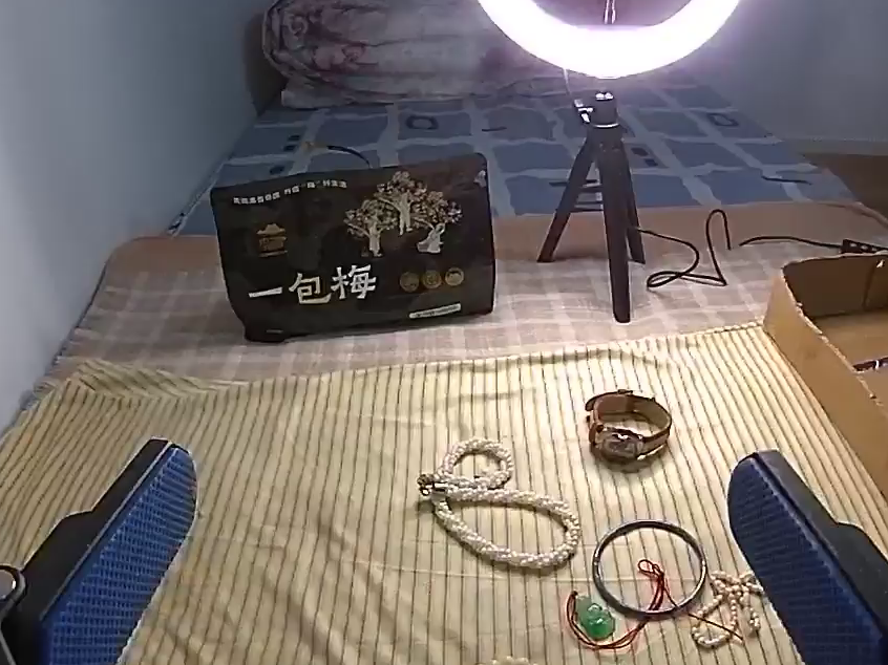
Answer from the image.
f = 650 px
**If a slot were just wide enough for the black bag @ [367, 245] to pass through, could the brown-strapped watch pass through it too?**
Yes.

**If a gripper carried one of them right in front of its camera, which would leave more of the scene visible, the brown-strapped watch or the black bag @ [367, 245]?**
The brown-strapped watch.

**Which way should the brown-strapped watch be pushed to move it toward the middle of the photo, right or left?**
Left.

